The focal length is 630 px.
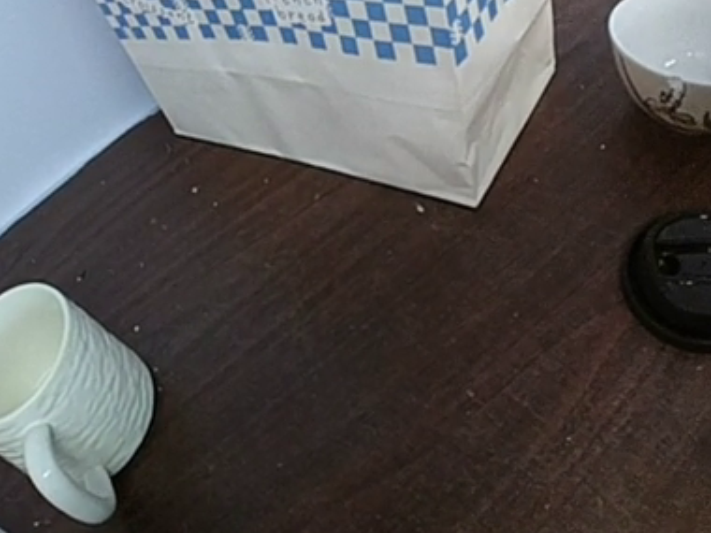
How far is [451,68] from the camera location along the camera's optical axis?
306 mm

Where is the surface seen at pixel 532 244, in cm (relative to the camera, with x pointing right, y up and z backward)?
(10.3, 1.3, -35.8)

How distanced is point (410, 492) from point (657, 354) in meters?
0.144

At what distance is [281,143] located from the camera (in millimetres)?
446

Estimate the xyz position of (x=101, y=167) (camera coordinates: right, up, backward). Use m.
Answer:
(-0.226, 0.090, -0.527)

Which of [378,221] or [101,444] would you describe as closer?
[101,444]

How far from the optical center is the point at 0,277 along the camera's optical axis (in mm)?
472

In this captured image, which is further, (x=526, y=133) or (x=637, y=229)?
(x=526, y=133)

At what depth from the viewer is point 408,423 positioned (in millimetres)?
310

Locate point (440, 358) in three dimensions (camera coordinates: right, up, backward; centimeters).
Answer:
(4.5, -4.8, -32.9)

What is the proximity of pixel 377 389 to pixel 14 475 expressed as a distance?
0.242 meters

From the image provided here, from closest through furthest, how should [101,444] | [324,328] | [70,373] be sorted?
[70,373] → [101,444] → [324,328]

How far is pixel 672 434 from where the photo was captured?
27.0 cm

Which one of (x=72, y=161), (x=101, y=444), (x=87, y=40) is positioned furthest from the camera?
(x=72, y=161)

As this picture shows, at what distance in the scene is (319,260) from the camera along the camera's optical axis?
0.392 meters

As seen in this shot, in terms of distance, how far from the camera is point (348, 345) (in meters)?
0.349

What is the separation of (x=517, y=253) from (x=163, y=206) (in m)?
0.266

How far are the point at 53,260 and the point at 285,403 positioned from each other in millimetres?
254

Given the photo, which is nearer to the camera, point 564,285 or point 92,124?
point 564,285

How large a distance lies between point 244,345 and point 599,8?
401mm

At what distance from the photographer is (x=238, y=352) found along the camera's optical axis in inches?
14.36

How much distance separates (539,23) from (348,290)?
22.0 cm

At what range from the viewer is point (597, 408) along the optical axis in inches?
11.37
